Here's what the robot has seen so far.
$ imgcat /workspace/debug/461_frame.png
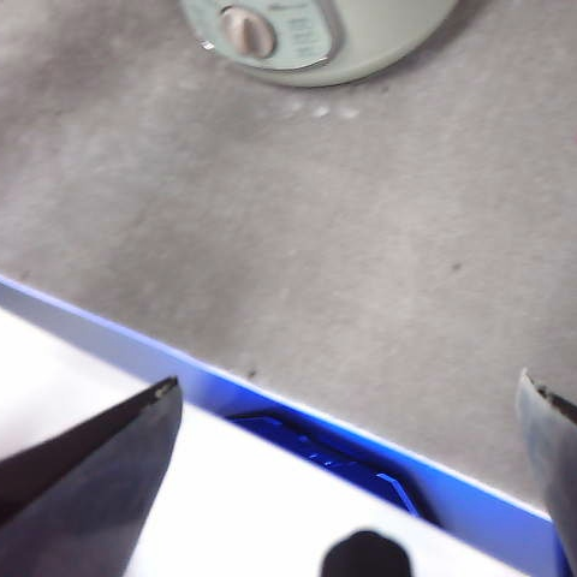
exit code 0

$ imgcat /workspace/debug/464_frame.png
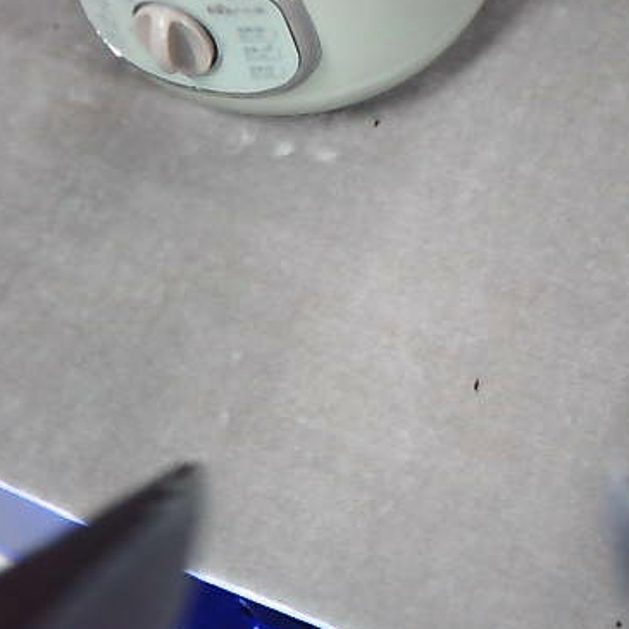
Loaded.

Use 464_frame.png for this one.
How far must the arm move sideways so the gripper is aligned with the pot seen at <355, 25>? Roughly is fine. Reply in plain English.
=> Close to 29 mm left.
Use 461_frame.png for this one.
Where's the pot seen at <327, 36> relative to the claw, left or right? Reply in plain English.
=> Easy: left.
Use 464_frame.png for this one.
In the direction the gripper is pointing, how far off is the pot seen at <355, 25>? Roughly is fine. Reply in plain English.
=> Around 282 mm forward.
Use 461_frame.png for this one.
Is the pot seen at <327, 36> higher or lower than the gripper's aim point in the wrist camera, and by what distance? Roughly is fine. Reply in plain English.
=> Approximately 97 mm up.
